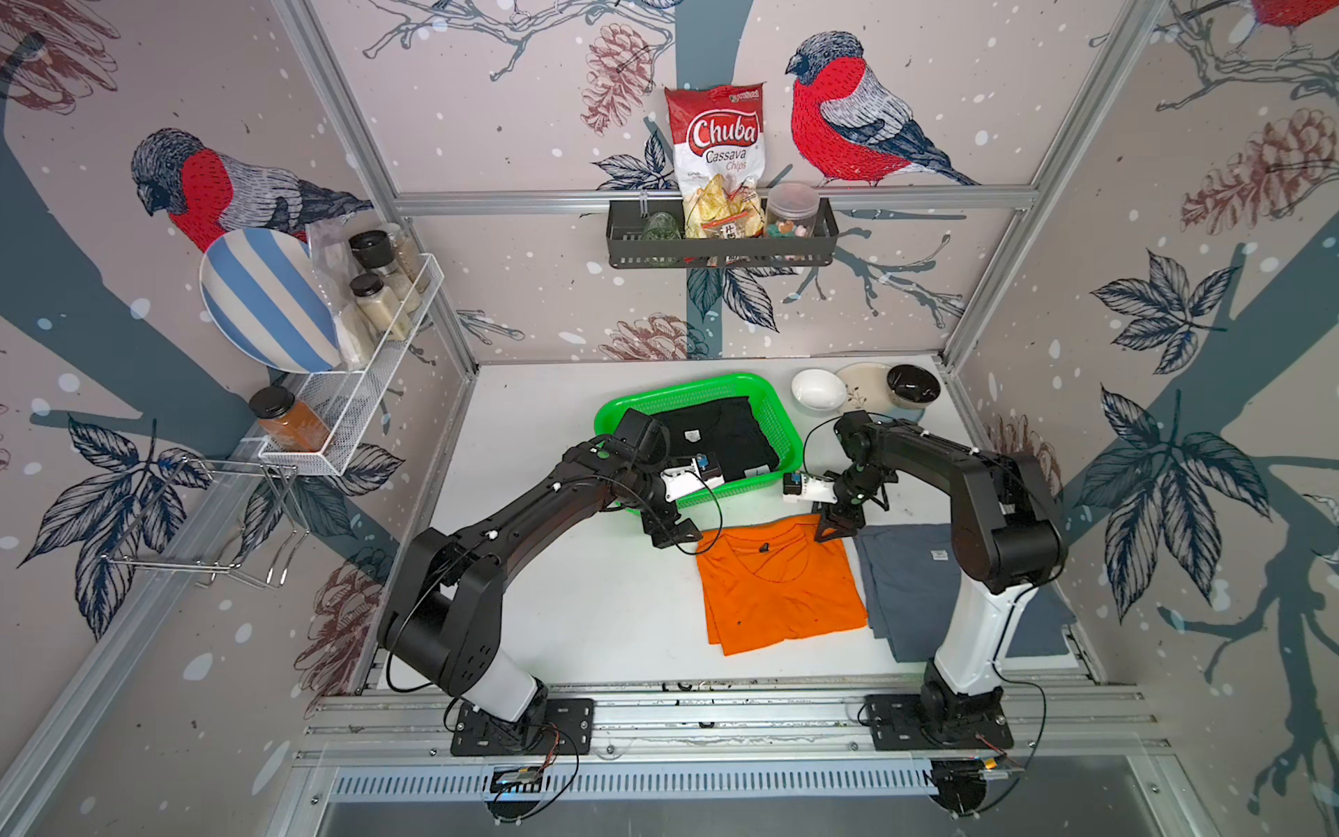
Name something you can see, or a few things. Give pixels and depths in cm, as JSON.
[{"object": "white small bowl", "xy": [819, 389], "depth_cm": 113.0}, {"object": "clear plastic jar", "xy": [793, 205], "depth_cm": 83.9}, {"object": "red cassava chips bag", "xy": [722, 197], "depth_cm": 84.1}, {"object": "black bowl", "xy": [910, 386], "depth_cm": 113.0}, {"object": "green glass object", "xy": [662, 224], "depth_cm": 91.6}]
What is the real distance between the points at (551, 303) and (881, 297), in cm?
76.8
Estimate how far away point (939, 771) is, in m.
0.713
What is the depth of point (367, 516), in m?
0.898
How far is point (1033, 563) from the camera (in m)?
0.528
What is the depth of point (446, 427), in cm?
117.9
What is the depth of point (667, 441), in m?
0.730
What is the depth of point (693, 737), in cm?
73.8
